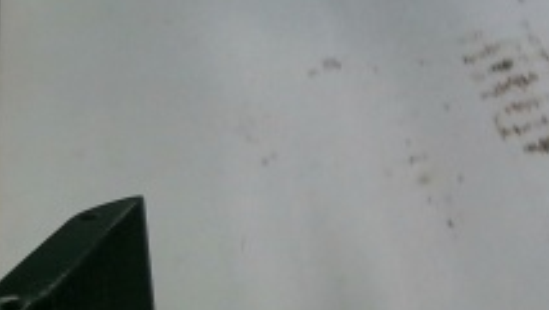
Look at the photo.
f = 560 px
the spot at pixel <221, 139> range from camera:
10.0 inches
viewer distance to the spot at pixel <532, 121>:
9.4 inches
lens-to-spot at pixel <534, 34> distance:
10.4 inches
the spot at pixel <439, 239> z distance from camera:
8.5 inches
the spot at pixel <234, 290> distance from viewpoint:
8.5 inches
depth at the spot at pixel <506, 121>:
9.5 inches
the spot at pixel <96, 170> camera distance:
10.0 inches
